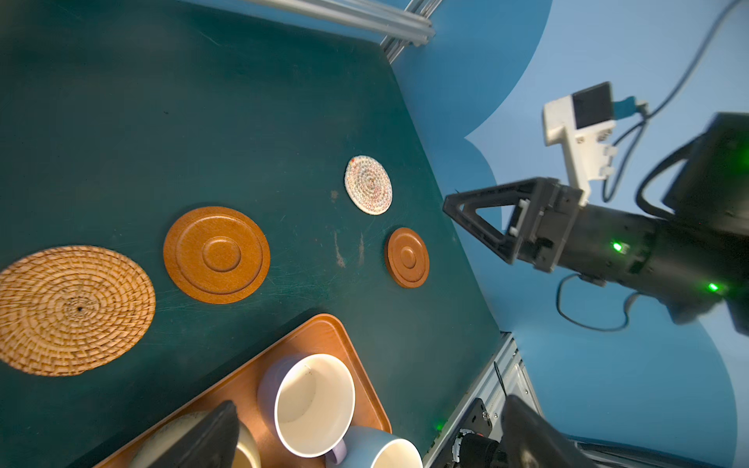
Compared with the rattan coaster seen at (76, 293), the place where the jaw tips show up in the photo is lower.
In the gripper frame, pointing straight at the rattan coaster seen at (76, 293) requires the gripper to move down.
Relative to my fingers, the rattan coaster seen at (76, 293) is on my left.
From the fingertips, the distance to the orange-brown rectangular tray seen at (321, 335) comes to 280mm.
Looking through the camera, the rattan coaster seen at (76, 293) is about 232mm away.
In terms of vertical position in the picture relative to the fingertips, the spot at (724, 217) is further up.
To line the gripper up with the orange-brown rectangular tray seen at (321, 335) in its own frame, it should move 63mm to the left and 165mm down.
